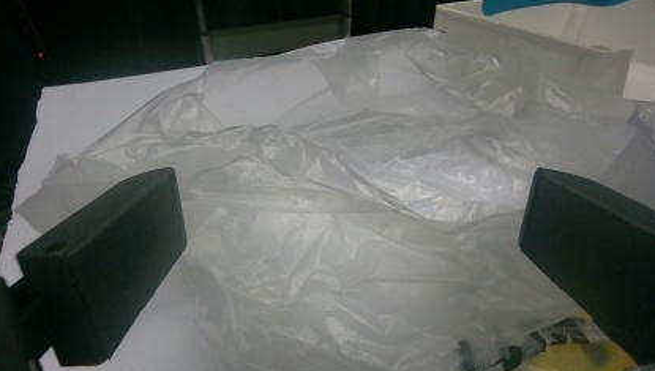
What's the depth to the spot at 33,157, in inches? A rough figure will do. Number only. 11
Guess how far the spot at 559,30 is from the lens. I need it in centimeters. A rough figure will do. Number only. 53
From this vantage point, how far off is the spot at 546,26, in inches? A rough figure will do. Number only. 20
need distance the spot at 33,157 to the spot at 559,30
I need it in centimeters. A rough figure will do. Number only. 69
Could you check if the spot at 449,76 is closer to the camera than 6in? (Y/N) N
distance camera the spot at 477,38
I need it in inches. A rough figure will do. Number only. 14
